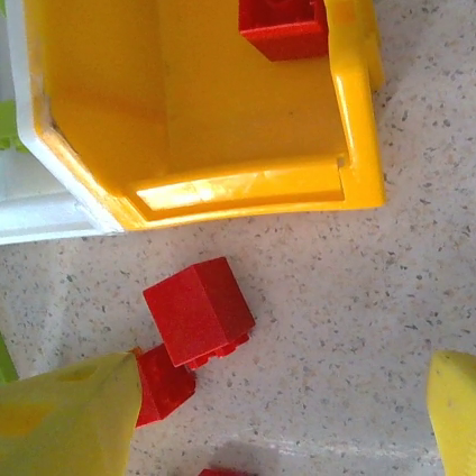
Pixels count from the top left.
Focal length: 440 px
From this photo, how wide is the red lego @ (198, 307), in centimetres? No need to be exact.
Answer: about 4 centimetres
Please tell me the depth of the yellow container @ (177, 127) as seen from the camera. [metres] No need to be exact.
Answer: about 0.23 metres
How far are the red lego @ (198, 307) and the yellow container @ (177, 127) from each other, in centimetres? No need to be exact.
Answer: about 9 centimetres
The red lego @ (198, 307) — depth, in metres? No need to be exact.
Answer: about 0.20 metres
